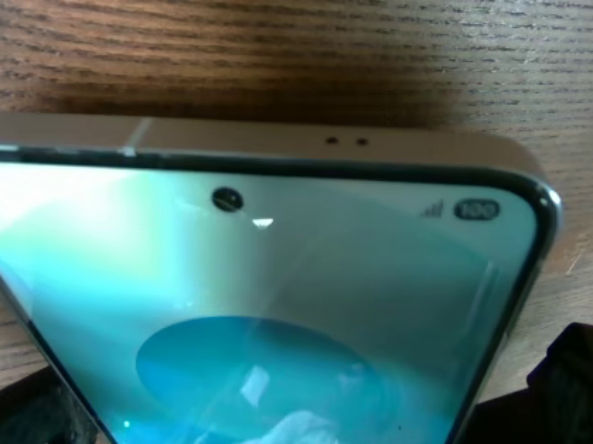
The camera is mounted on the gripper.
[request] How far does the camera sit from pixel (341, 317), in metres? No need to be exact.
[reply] 0.07m.
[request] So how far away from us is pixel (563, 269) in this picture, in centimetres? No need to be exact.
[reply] 15cm.
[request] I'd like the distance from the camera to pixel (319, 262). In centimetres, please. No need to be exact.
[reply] 6cm.
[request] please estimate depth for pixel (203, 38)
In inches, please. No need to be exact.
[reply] 3in.
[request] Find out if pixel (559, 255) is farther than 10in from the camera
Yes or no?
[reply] No.
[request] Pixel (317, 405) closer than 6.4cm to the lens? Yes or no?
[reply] No.
